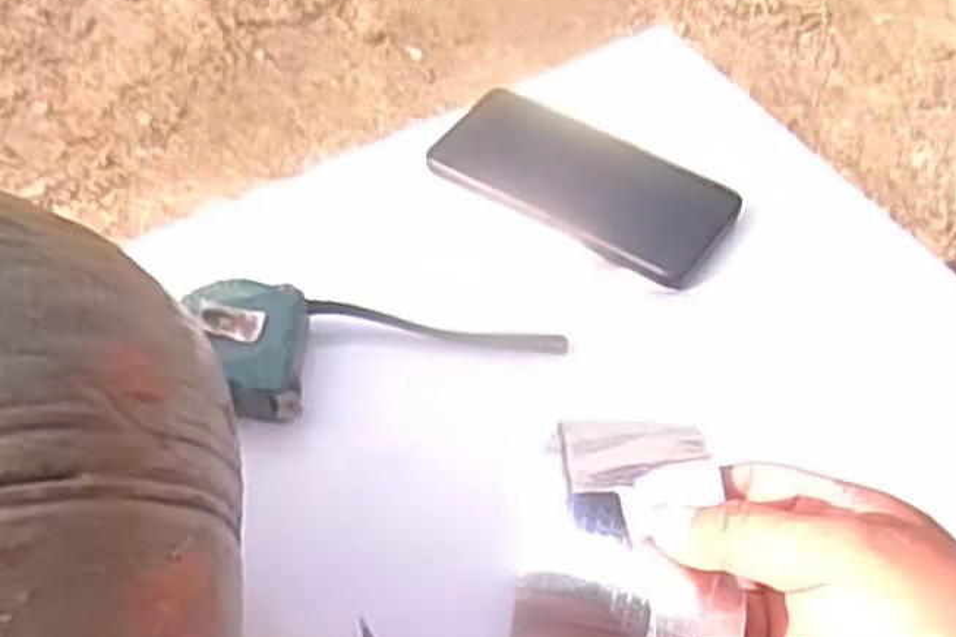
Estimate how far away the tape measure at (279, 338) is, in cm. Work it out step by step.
Edges: (181, 299), (565, 353)
Physical size across the line of sight ~ 18.9 cm
Size in pixels = sqrt((565 - 181)**2 + (353 - 299)**2) = 388 px
Focal length ~ 1120 px
Distance = focal length * physical size / size in pixels = 1120 * 18.9 / 388 = 54.6 cm
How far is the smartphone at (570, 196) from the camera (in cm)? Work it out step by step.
Edges: (453, 125), (716, 250)
Physical size across the line of sight ~ 16.2 cm
Size in pixels = sqrt((716 - 453)**2 + (250 - 125)**2) = 291 px
Distance = focal length * physical size / size in pixels = 1120 * 16.2 / 291 = 62.4 cm
